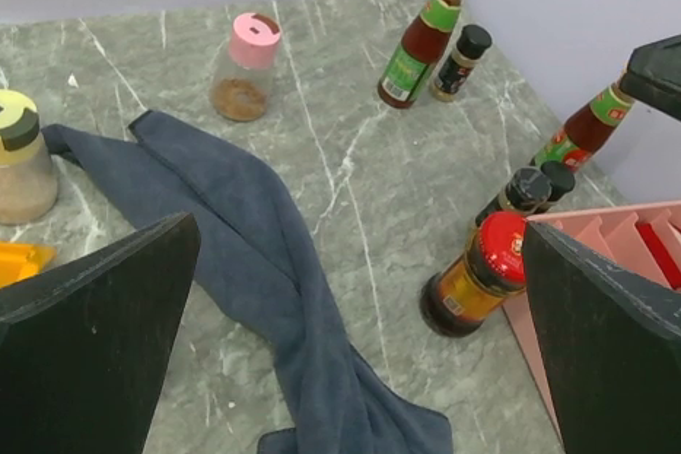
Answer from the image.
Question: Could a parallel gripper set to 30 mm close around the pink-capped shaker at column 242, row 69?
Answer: No

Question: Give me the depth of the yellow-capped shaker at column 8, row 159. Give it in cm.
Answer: ~41.3 cm

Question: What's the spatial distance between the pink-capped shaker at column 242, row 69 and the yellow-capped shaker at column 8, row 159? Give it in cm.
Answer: ~22.5 cm

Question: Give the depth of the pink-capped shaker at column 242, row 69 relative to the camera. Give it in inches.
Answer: ~22.4 in

